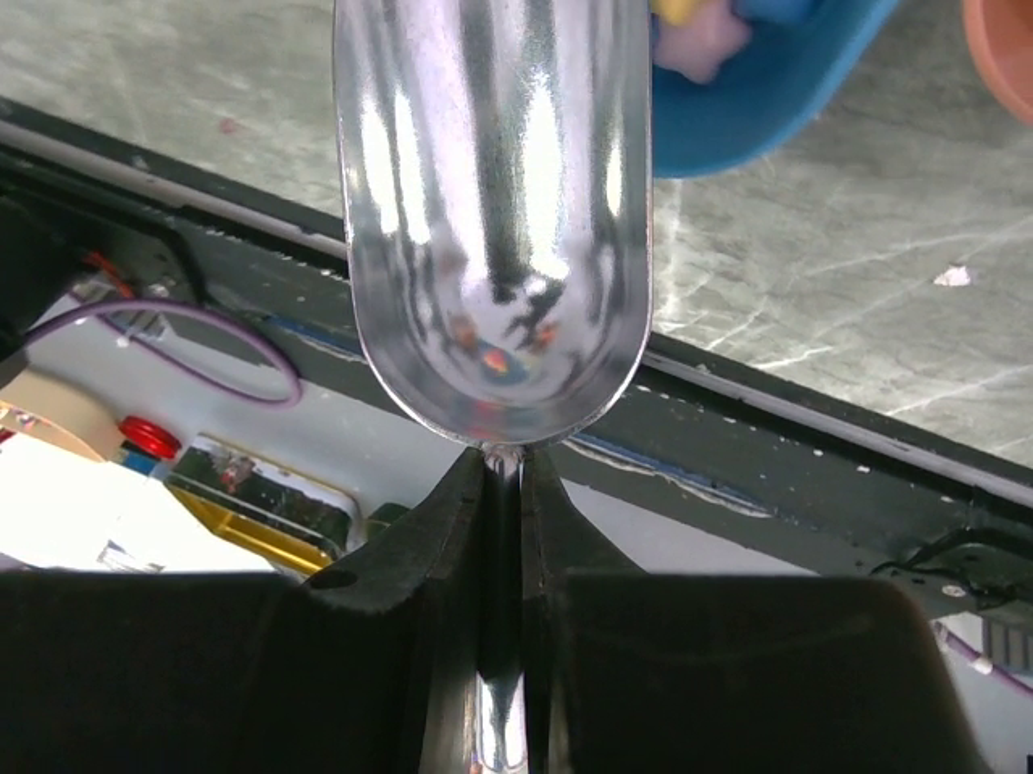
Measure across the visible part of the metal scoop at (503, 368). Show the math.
True size ≈ 5.1 cm
Opposite edges: (374, 369), (634, 367)
Size in the image = sqrt((634 - 374)^2 + (369 - 367)^2) = 260 px
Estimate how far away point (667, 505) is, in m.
0.37
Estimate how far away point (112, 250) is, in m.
0.35
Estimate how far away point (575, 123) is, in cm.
11.0
